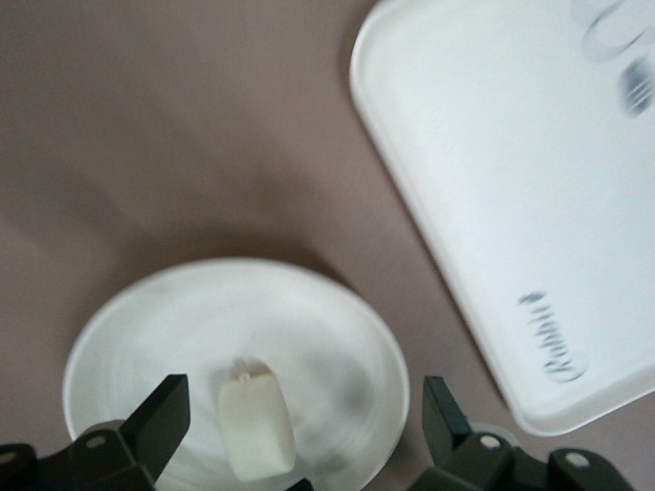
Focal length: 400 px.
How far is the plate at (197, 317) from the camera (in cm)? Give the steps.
Physical span ≈ 18.5 cm
Edges: (66, 374), (406, 374)
Span in the image = 406 - 66 = 340 px
Distance = focal length · physical span / span in the image = 400 · 18.5 / 340 = 21.8 cm
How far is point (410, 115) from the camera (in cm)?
20.3
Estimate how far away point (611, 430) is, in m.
0.304
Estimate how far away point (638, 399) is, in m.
0.294
